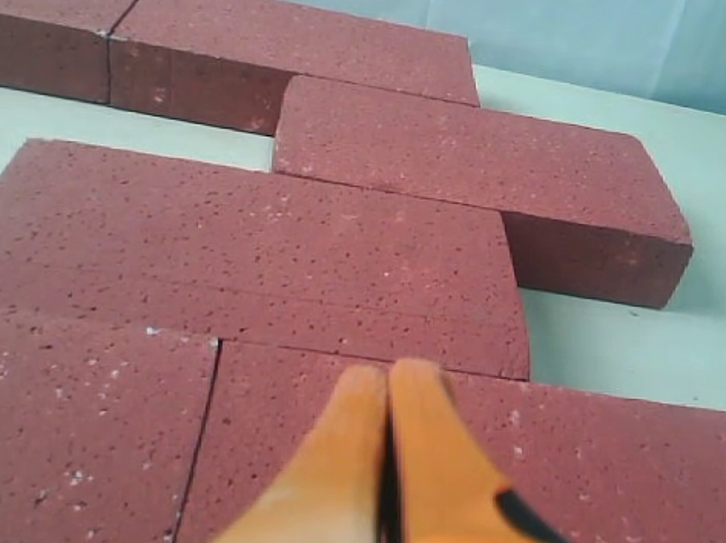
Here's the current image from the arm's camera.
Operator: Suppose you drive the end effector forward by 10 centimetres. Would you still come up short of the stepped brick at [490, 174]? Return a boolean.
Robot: true
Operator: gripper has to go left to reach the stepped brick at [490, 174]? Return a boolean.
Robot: false
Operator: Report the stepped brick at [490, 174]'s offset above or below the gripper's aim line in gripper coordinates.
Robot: down 5.6 centimetres
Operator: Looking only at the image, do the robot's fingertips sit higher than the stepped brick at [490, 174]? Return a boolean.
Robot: false
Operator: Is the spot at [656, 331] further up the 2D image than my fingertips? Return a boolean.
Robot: true
